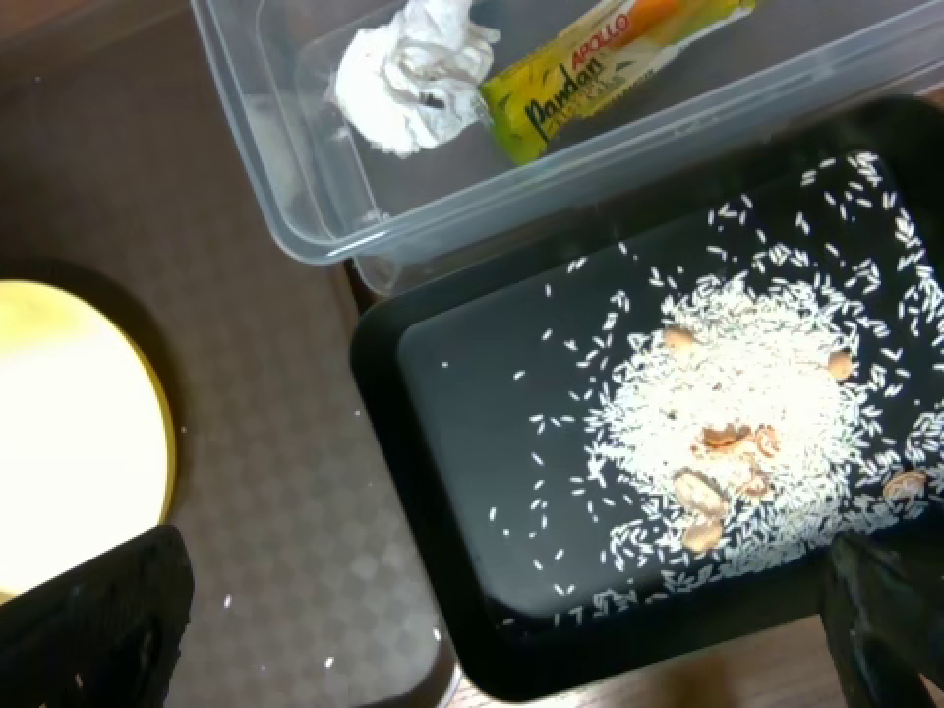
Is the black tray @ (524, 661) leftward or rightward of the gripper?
Right

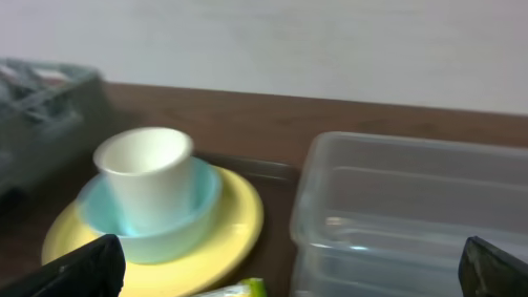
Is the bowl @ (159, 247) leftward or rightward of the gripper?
Left

